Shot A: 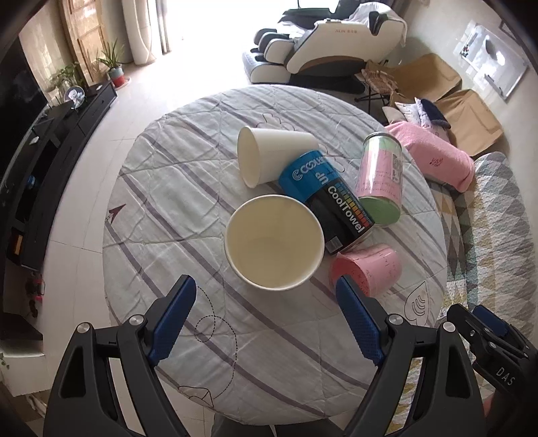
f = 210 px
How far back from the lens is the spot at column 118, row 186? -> Approximately 24.0 centimeters.
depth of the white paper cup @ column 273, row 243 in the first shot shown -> Approximately 18.4 centimeters.
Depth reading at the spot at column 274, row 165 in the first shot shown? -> Approximately 21.5 centimeters.
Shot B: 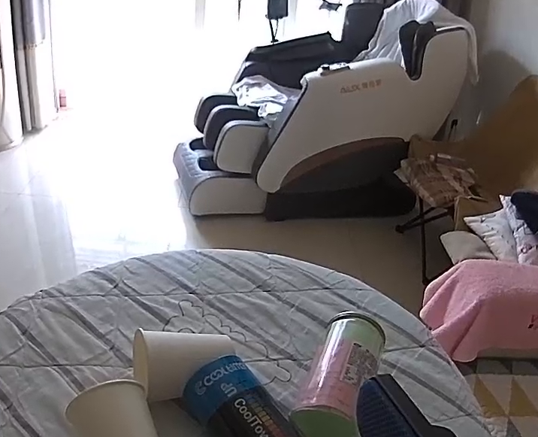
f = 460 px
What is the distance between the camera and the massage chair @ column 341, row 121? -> Approximately 184.6 centimeters.
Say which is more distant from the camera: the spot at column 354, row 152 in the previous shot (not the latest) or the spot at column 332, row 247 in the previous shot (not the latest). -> The spot at column 354, row 152 in the previous shot (not the latest).
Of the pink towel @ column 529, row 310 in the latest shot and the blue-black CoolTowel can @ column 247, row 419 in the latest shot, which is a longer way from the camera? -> The pink towel.
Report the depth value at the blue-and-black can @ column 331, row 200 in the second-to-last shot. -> Approximately 20.2 centimeters.
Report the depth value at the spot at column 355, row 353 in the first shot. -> Approximately 19.3 centimeters.
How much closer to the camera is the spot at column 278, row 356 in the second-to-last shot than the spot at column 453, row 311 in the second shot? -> 80.0 centimeters.
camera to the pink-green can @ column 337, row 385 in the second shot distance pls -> Approximately 38.7 centimeters.
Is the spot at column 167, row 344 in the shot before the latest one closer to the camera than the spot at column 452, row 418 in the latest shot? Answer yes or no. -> Yes.
